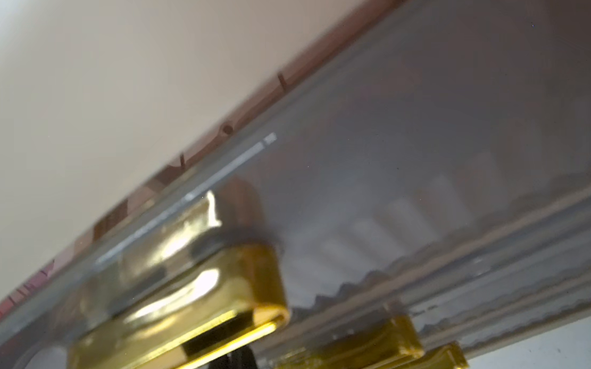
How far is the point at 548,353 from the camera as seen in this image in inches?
8.46

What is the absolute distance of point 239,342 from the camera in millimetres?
72

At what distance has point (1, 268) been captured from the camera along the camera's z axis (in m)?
0.048

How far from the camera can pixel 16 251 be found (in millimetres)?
46

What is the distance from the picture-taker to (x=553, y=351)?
21.5 cm

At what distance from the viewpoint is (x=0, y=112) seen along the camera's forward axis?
3.4 cm

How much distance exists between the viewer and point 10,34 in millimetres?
31

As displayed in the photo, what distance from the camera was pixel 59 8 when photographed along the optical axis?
3.2cm

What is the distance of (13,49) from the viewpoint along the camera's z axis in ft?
0.105
